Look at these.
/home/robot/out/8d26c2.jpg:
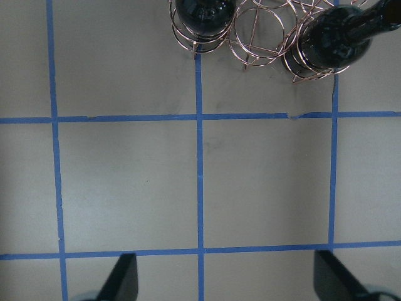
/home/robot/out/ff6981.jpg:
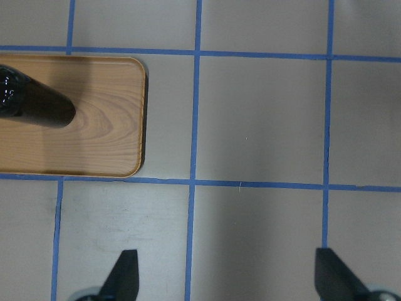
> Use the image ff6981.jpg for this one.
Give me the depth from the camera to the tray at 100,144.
0.533 metres
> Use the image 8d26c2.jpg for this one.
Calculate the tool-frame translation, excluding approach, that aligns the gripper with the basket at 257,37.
0.080 metres to the right; 0.217 metres up
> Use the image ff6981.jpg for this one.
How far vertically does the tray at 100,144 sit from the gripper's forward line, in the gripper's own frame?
0.030 metres up
